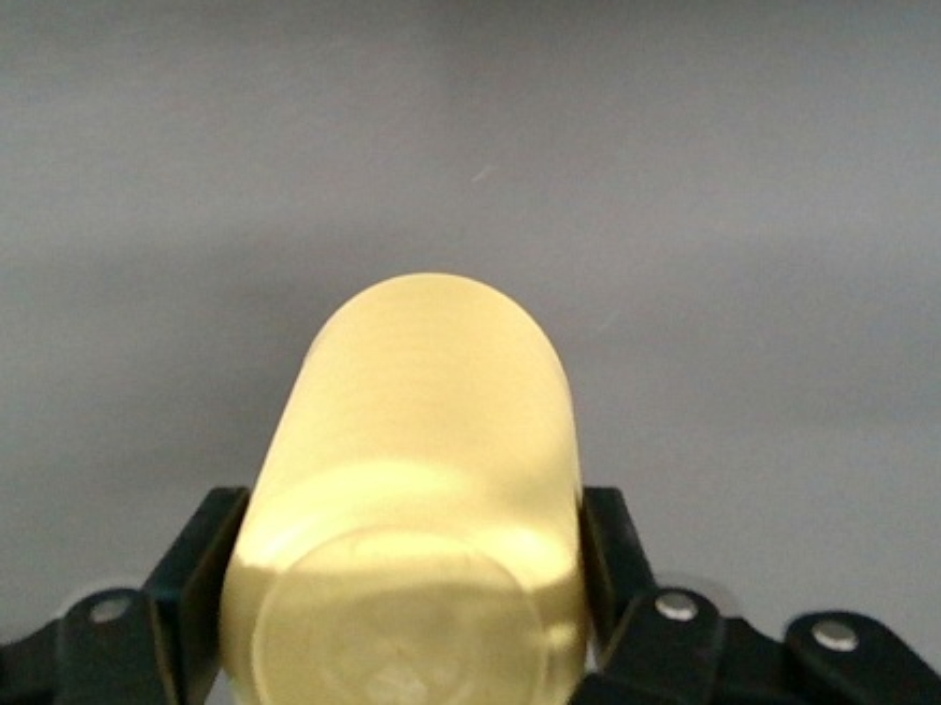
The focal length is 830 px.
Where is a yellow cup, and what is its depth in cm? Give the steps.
Position in the image: (407, 590)
Endpoints: (245, 515), (576, 515)
Span in pixels = 576 − 245 = 331 px
True span ≈ 5.4 cm
Distance from the camera = focal length × true span / span in pixels = 830 × 5.4 / 331 = 13.5 cm
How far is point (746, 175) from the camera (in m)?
0.35
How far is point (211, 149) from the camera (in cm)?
36.6
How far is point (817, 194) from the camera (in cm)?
35.3
